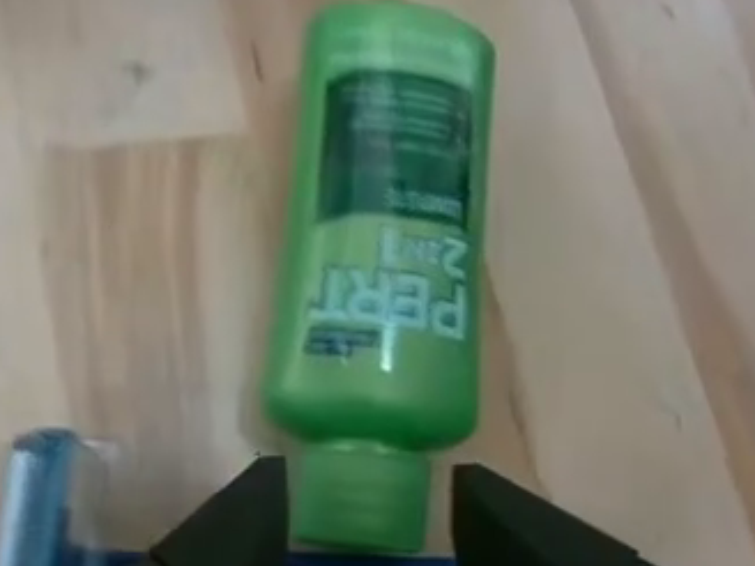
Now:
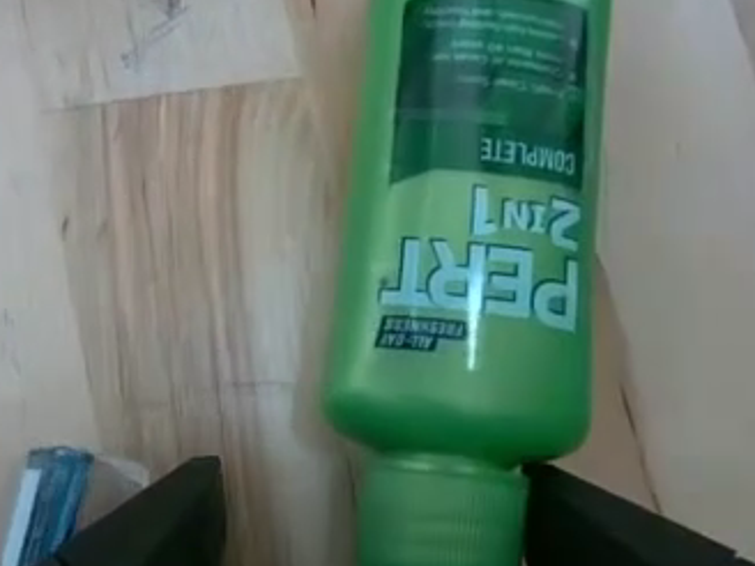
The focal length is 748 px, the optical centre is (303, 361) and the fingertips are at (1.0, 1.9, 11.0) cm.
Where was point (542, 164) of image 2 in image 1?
[435, 209]
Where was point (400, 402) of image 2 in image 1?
[326, 397]
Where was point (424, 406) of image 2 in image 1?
[346, 400]
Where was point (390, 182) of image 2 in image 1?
[316, 222]
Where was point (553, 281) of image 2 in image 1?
[445, 301]
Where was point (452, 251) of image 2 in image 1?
[364, 277]
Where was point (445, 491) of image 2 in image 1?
[364, 469]
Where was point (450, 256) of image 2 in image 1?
[362, 280]
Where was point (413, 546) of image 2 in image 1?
[340, 514]
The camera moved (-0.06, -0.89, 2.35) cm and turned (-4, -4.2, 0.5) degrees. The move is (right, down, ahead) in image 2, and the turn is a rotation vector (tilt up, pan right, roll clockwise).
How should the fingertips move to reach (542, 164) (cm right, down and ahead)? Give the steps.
In image 1: (435, 209)
Lens distortion: small
Without the rotation = (435, 209) rotated by (4, 4.2, -0.5) degrees = (494, 149)
Disparity in x = 494 - 542 = -48 px
Pixels from centre = 494 - 303 = 191 px
Depth = (focal length * move right - pixels from centre * move ahead) / disparity = (748 * (-0.06) - 191 * 2.35) / (-48) = (-44.88 - 448.85) / (-48) = -493.73 / (-48) = 10.3 cm
Right of the camera = (x - centre x) * depth / focal length = (542 - 303) * 10.3 / 748 = 3.3 cm
Down from the camera = (y - centre y) * depth / focal length = (164 - 361) * 10.3 / 748 = -2.7 cm
From the fingertips = (right, down, depth) - fingertips = (3.3, -2.7, 10.3) - (1.0, 1.9, 11.0) = (2.3, -4.6, -0.7) cm
Would closing now pinch that exact spot? no
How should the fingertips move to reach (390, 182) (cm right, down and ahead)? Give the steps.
In image 1: (316, 222)
Lens distortion: small
Without the rotation = (316, 222) rotated by (4, 4.2, -0.5) degrees = (370, 166)
Disparity in x = 370 - 390 = -20 px
Pixels from centre = 370 - 303 = 67 px
Depth = (focal length * move right - pixels from centre * move ahead) / disparity = (748 * (-0.06) - 67 * 2.35) / (-20) = (-44.88 - 157.45) / (-20) = -202.33 / (-20) = 10.1 cm
Right of the camera = (x - centre x) * depth / focal length = (390 - 303) * 10.1 / 748 = 1.2 cm
Down from the camera = (y - centre y) * depth / focal length = (182 - 361) * 10.1 / 748 = -2.4 cm
From the fingertips = (right, down, depth) - fingertips = (1.2, -2.4, 10.1) - (1.0, 1.9, 11.0) = (0.2, -4.3, -0.9) cm
Would closing now pinch that exact spot? no
